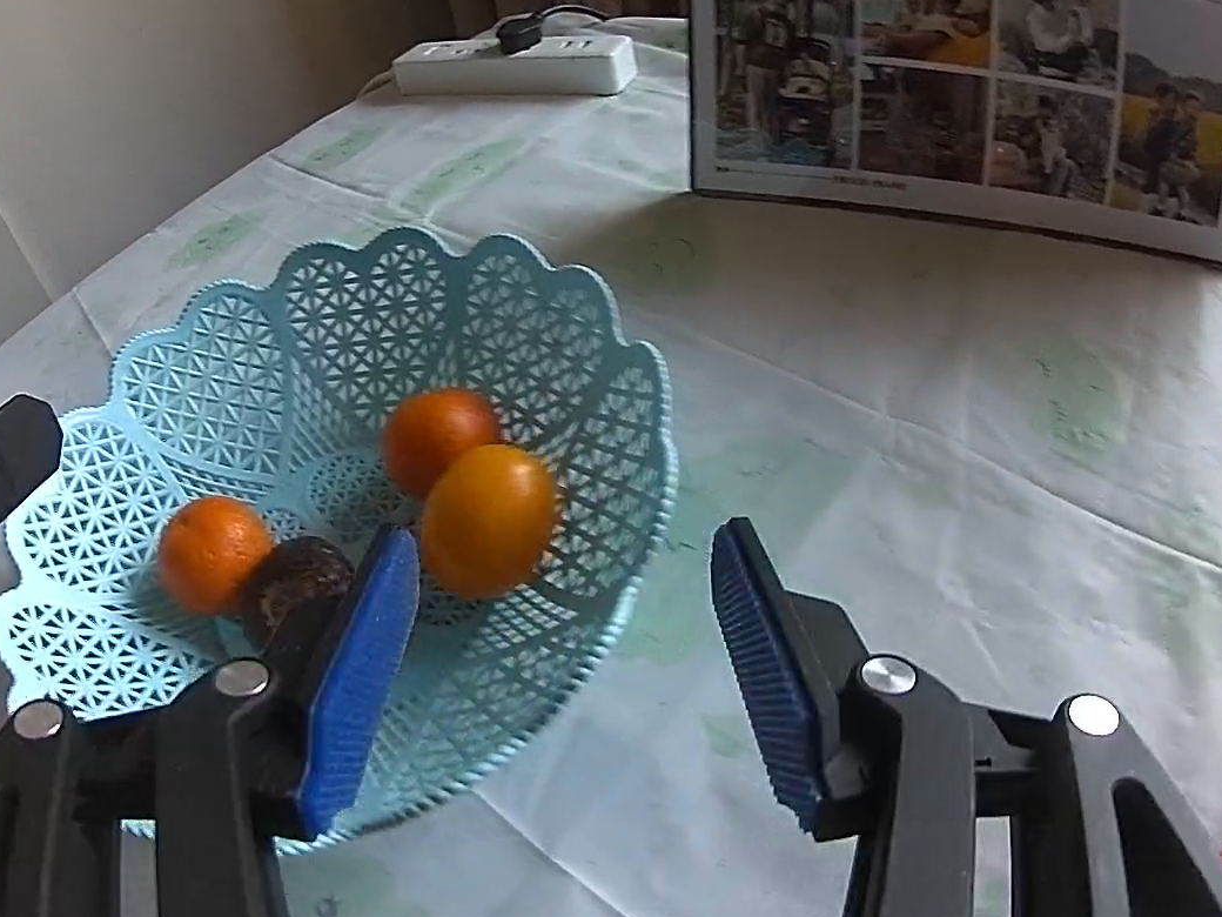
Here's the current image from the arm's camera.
**Question:** False or true: from the camera, it is false that the orange at 489,519 is left of the dark fruit at 300,571?
**Answer:** true

**Question:** To push the dark fruit at 300,571 away from the orange at 489,519, which side of the dark fruit at 300,571 does my hand go on, right or left, from the camera's view?
**Answer:** right

